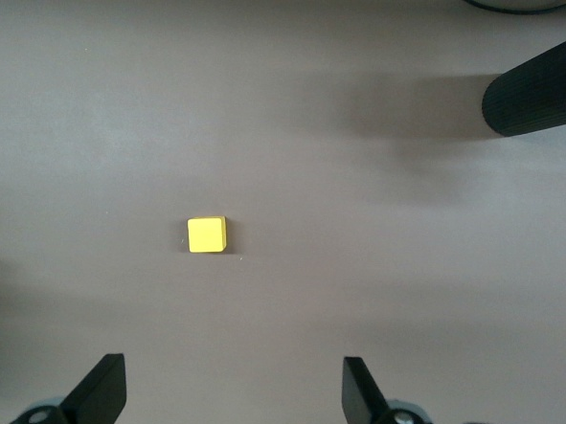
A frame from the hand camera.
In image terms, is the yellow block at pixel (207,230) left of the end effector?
yep
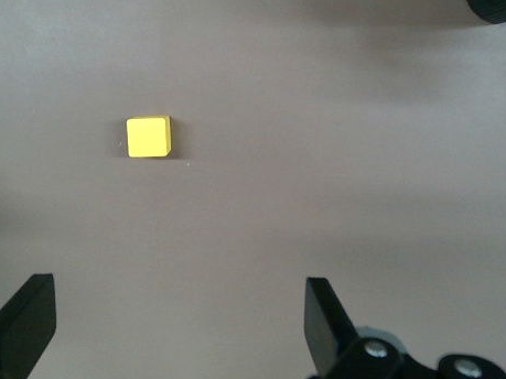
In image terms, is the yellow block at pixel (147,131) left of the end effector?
yep
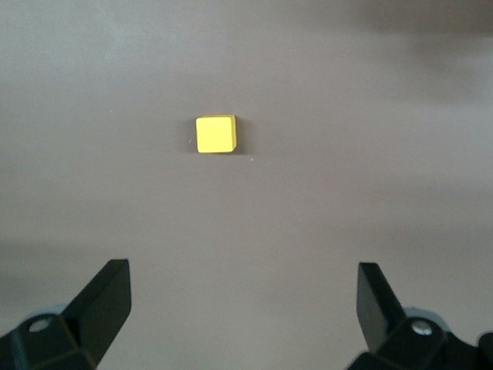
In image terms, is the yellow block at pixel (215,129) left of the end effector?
yep
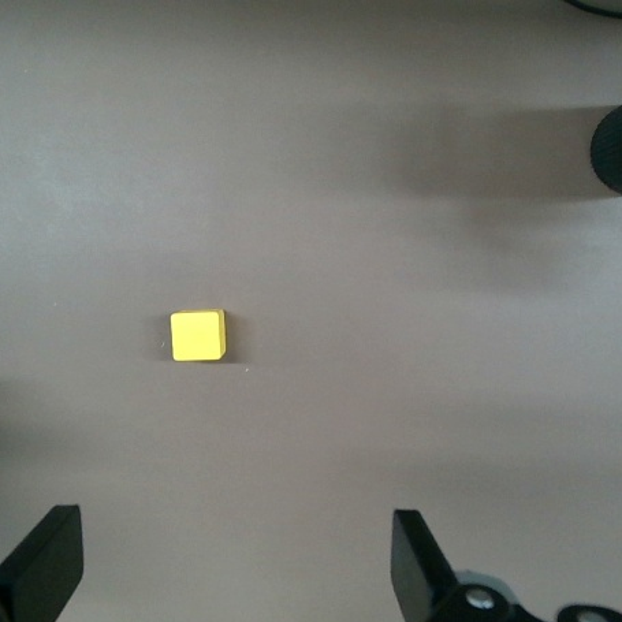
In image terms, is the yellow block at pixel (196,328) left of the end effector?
yep
